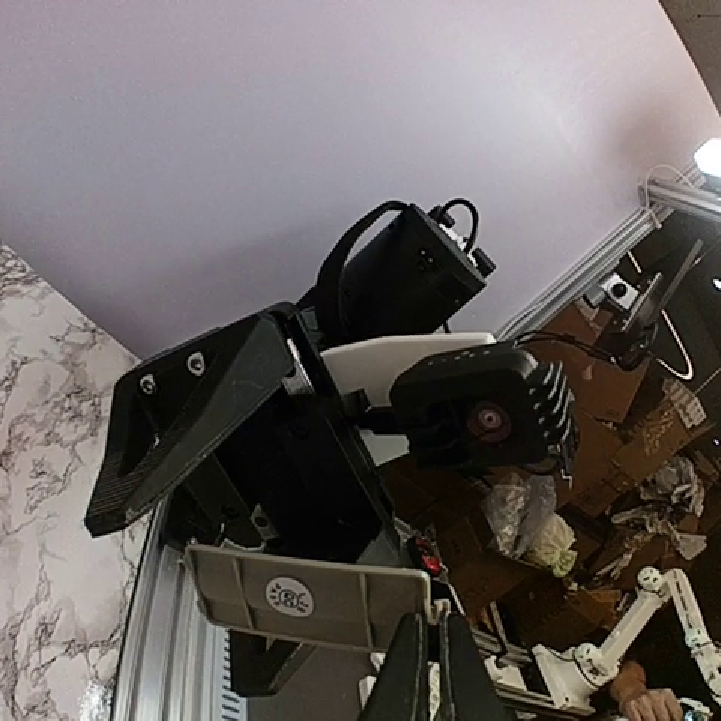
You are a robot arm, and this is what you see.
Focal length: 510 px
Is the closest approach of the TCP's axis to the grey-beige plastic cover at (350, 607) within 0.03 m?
yep
